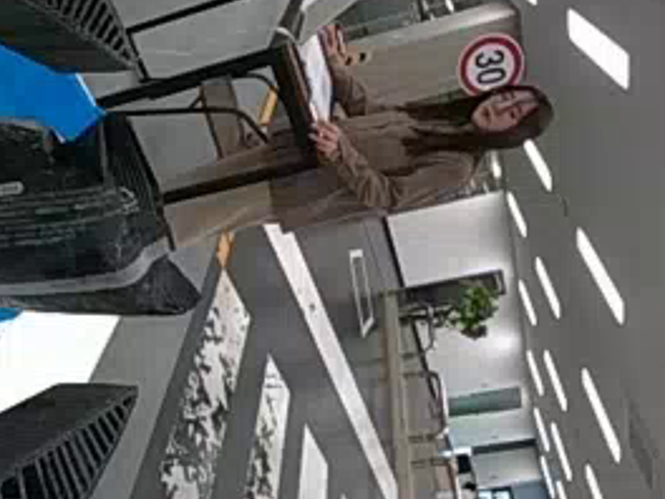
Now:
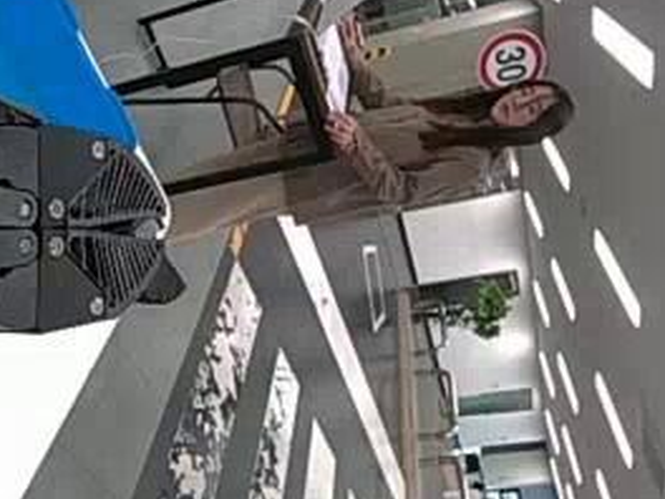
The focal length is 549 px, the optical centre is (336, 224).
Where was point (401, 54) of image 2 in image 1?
[382, 59]
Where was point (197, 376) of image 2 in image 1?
[187, 387]
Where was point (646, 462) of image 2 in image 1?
[633, 454]
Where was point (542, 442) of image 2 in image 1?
[532, 439]
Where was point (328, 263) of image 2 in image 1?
[315, 269]
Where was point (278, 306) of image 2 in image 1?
[266, 314]
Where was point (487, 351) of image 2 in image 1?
[475, 351]
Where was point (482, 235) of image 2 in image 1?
[466, 236]
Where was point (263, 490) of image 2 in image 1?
[256, 498]
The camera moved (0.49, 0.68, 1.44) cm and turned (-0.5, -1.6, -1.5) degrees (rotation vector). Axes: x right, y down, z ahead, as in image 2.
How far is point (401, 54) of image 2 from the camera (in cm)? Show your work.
Same point in image 1: (382, 59)
Lens distortion: small
Without the rotation = (382, 59) rotated by (0.5, 1.6, 1.5) degrees = (402, 55)
Shift in x = 402 - 401 = 1 px, too small to triangulate
Depth ~ 589.8 cm
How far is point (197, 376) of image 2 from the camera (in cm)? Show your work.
Same point in image 1: (187, 387)
Lens distortion: small
Without the rotation = (187, 387) rotated by (0.5, 1.6, 1.5) degrees = (200, 377)
Shift in x = 200 - 197 = 3 px, too small to triangulate
Depth ~ 242.8 cm
